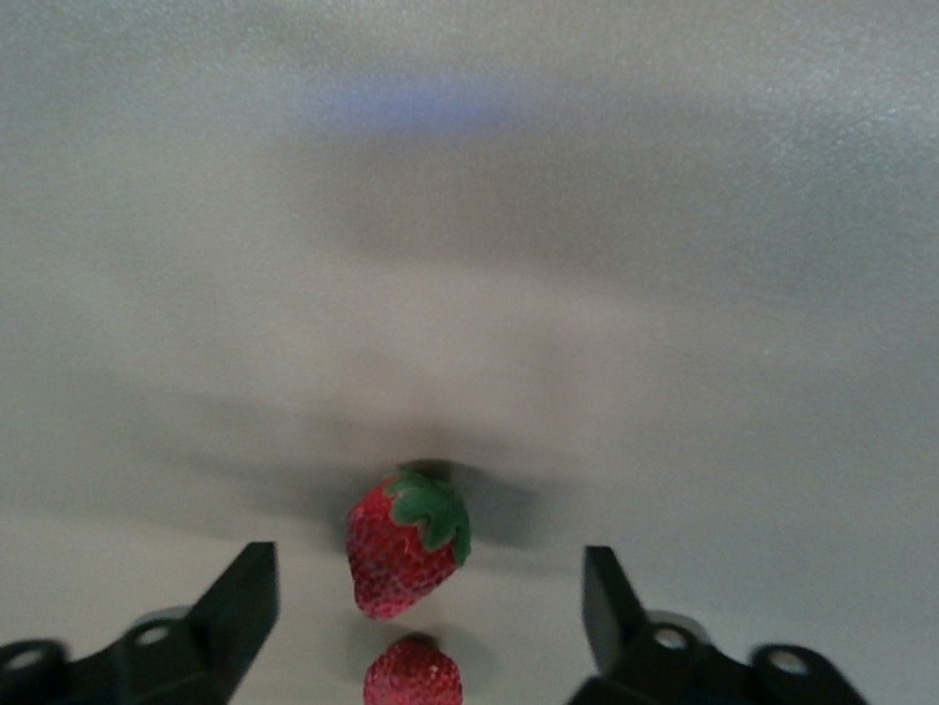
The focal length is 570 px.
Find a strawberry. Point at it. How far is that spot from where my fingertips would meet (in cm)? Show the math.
Where the fingertips would meet: pixel (435, 561), depth ~ 16.4 cm
Strawberry: pixel (408, 528), depth ~ 13.9 cm
Forward = object depth - fingertip depth = 13.9 - 16.4 = -2.5 cm
Right of the fingertips ~ -0.5 cm
Down from the fingertips ~ -1.7 cm
Straight-line distance = sqrt(forward**2 + right**2 + down**2) = sqrt((-2.5)**2 + (-0.5)**2 + (-1.7)**2) = 3.1 cm
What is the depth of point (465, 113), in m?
0.121
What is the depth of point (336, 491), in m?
0.165
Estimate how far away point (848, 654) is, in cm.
18.9
